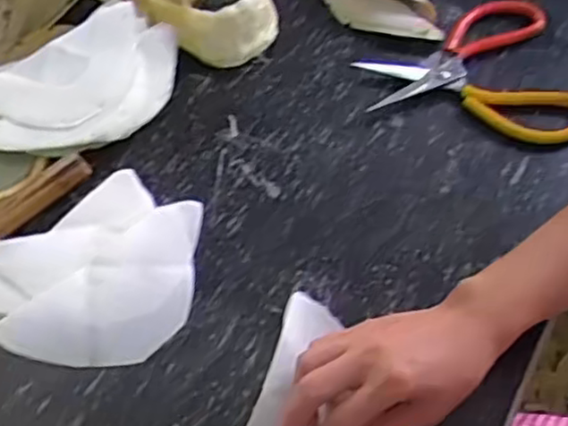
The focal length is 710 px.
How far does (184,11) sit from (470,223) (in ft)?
0.990

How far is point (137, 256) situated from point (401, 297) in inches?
7.55

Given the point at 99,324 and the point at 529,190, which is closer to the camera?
the point at 99,324

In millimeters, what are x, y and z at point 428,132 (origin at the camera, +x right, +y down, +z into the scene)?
(119, -66, 592)

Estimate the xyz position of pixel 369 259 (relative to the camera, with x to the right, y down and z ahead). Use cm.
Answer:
(6.3, 3.4, 52.3)

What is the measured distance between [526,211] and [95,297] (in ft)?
1.057

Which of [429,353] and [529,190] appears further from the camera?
[529,190]

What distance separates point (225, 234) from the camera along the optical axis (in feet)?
1.779

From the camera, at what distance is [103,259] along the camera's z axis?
1.675ft

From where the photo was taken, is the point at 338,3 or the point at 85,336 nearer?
the point at 85,336

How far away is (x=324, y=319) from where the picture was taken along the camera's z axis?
0.490 m

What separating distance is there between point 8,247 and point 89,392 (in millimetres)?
124

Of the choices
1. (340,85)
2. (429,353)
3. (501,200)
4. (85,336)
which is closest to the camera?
(429,353)

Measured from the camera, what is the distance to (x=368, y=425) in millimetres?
424

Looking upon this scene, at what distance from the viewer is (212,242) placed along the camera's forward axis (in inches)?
21.21

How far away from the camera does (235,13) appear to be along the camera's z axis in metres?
0.597

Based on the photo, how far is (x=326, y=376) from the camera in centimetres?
42.1

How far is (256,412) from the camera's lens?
17.92 inches

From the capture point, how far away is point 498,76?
24.47 inches

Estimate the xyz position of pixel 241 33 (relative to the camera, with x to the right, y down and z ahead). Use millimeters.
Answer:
(-36, -152, 608)

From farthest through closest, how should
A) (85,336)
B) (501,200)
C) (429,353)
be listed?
(501,200) > (85,336) > (429,353)

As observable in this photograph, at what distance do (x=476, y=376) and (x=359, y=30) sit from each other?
350 mm

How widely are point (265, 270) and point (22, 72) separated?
0.262 meters
